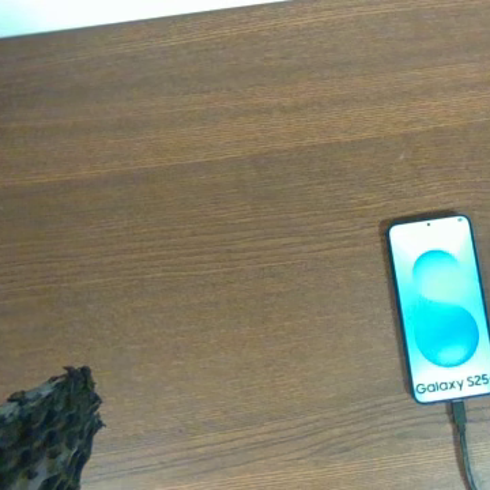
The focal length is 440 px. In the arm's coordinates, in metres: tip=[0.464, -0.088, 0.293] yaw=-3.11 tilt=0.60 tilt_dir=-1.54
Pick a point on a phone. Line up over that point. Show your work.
Phone: at (433, 251)
Where the gripper would land: (305, 332)
Gap right in the image ≈ 0.113 m
Gap up in the image ≈ 0.073 m
Image right, in the arm's axes = (cos(yaw), sin(yaw)) = (cos(-3.11), sin(-3.11)) = (-1.000, -0.032)
Image up, in the arm's axes = (-sin(yaw), cos(yaw)) = (0.032, -1.000)
Move = gap right · image right + gap up · image up = 0.113 · (-1.000, -0.032) + 0.073 · (0.032, -1.000) = (-0.111, -0.077) m
Target = tip + move = (0.464, -0.088) + (-0.111, -0.077) = (0.353, -0.165) m
Distance to move = √((-0.111)² + (-0.077)²) = 0.135 m
Lined up before the move (within 0.02 m)? 0.135 ≥ 0.02, so no
